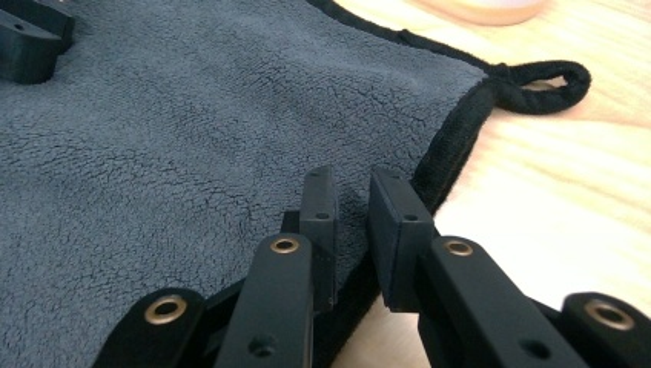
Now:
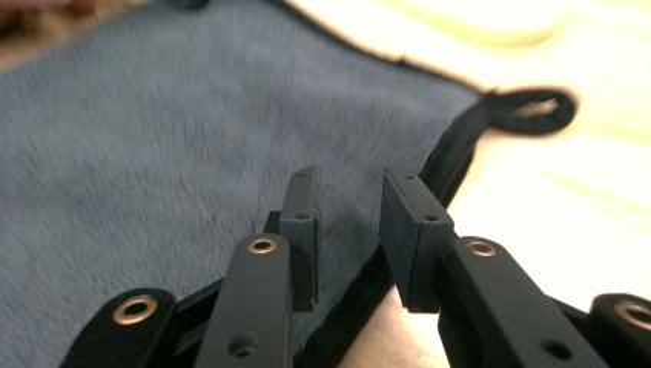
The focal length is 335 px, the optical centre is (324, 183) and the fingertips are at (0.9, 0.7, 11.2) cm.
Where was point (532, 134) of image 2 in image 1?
[540, 113]
